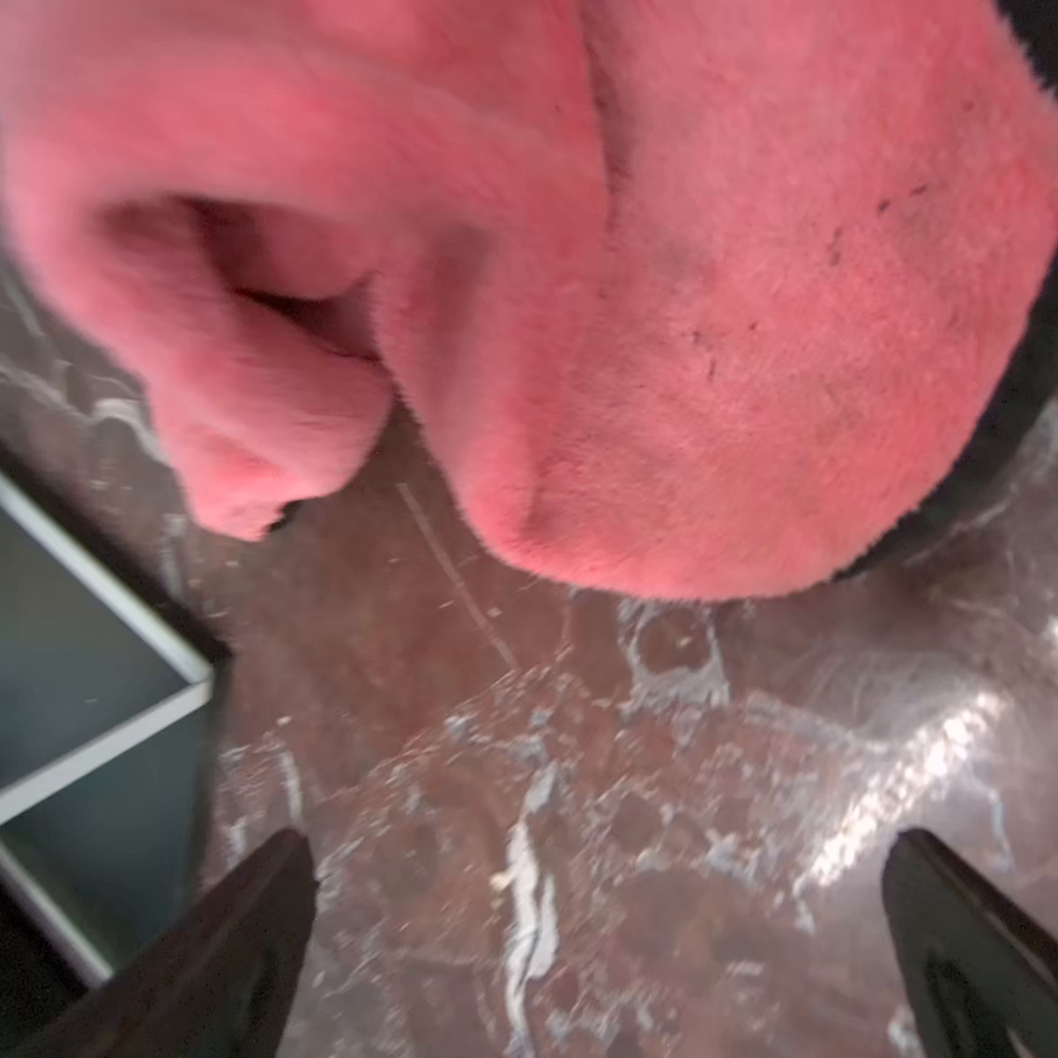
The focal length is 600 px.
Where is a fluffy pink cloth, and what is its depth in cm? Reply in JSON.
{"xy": [673, 240], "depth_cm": 11.7}
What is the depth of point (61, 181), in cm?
7.6
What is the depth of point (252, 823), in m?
0.261
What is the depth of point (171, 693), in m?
0.232
